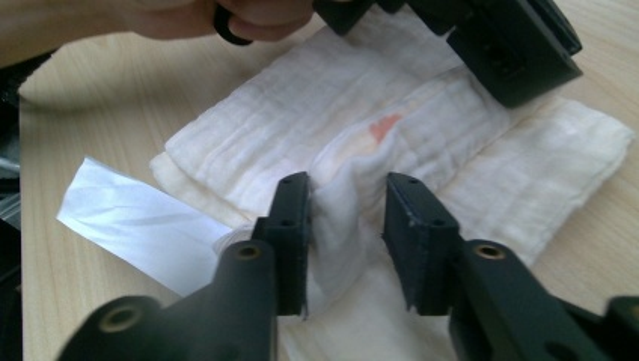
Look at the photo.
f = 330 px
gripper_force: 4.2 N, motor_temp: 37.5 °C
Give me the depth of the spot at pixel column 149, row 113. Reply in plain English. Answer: The camera is 20cm from the spot at pixel column 149, row 113.
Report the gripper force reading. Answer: 4.2 N
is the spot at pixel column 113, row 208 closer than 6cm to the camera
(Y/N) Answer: N
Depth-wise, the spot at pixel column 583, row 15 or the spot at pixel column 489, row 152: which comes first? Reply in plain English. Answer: That's the spot at pixel column 489, row 152.
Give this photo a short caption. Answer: Gripper pinching a white cloth
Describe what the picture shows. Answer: A black robotic gripper pinches a stained white cloth on a light wooden surface, with a strip of white paper nearby and a hand and another black device at the top.
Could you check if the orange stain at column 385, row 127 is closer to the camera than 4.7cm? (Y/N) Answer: N
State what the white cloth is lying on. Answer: The white cloth is lying on a light wooden surface.
